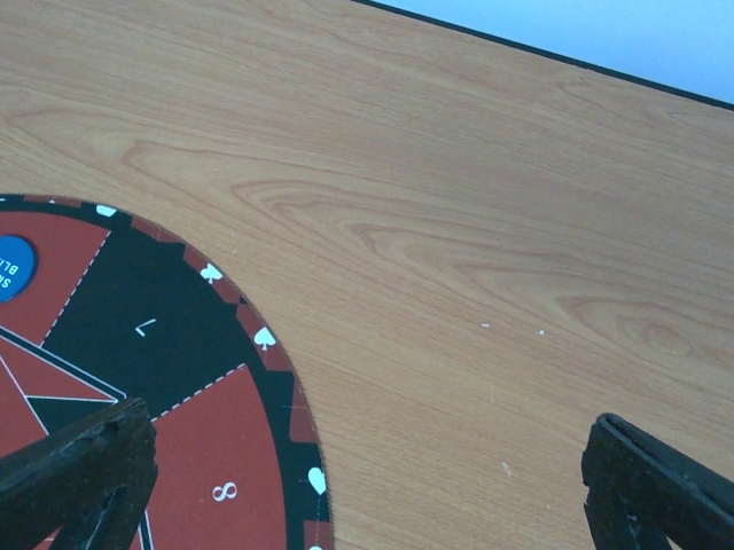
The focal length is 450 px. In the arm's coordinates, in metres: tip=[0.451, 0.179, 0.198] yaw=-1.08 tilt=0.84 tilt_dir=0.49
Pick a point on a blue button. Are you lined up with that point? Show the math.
Blue button: pixel (18, 260)
Going straight down, the gripper lands at: (378, 435)
Error right in the image ≈ -0.246 m
Error up in the image ≈ 0.113 m
Image right, in the arm's axes = (cos(yaw), sin(yaw)) = (cos(-1.08), sin(-1.08)) = (0.471, -0.882)
Image up, in the arm's axes = (-sin(yaw), cos(yaw)) = (0.882, 0.471)
Move = error right × image right + error up × image up = -0.246 × (0.471, -0.882) + 0.113 × (0.882, 0.471) = (-0.016, 0.270) m
Goal = tip + move = (0.451, 0.179) + (-0.016, 0.270) = (0.435, 0.449) m
Length of the move = √((-0.016)² + 0.270²) = 0.270 m
Lined up (within 0.02 m)? 0.270 ≥ 0.02, so no
